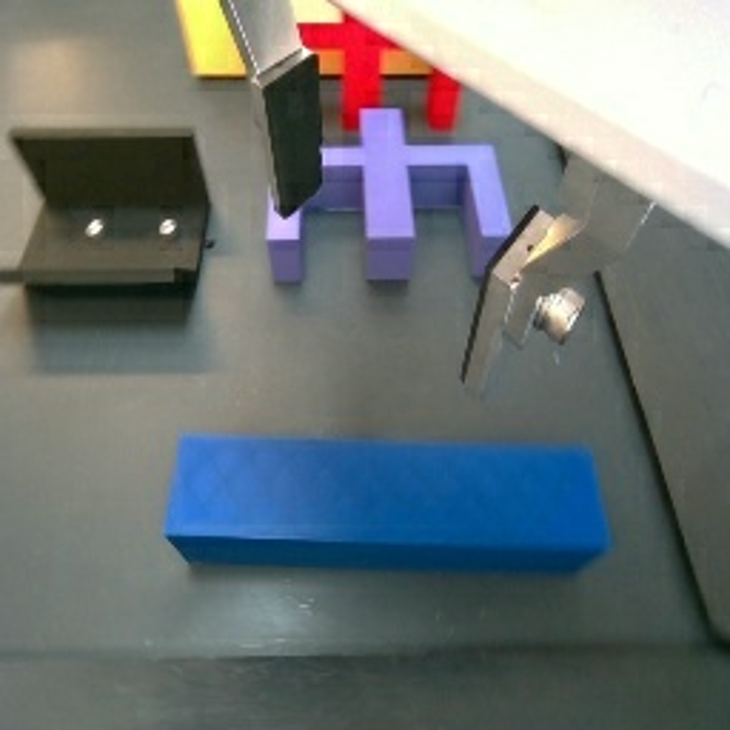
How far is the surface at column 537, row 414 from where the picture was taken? about 0.264m
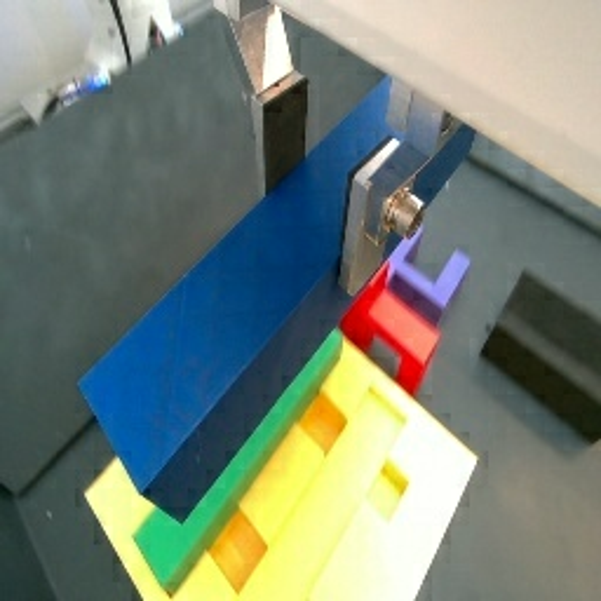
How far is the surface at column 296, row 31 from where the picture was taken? about 0.509m
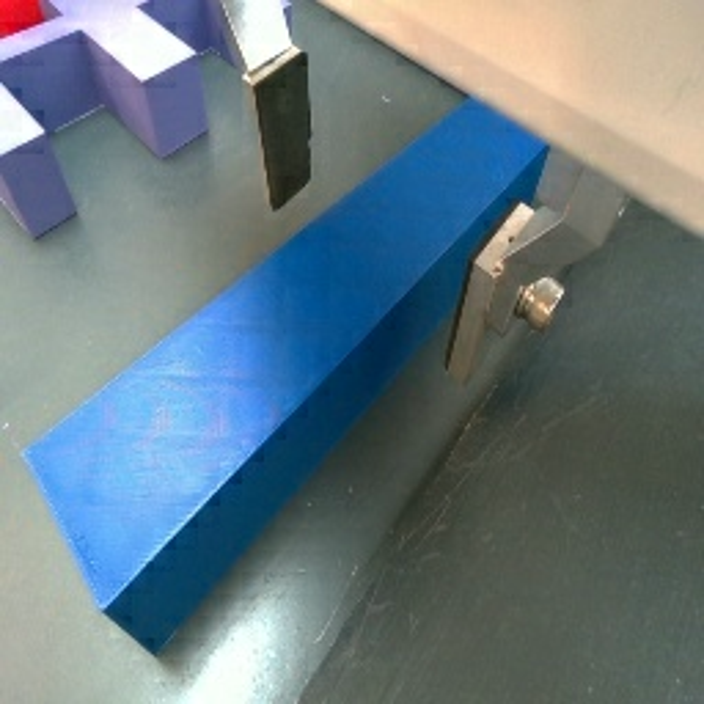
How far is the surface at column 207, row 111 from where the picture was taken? about 0.234m
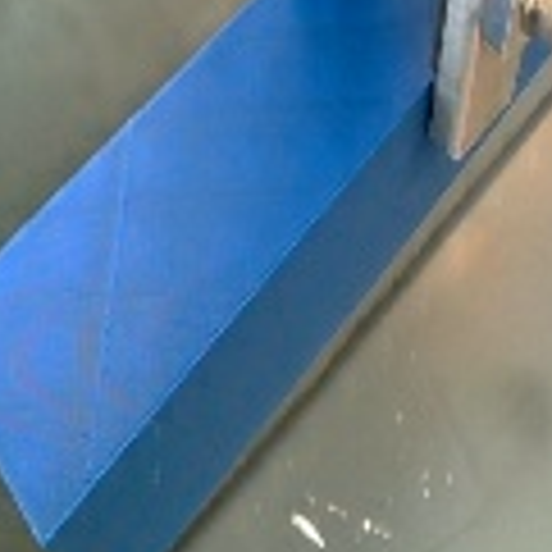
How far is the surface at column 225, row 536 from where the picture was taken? about 0.351m
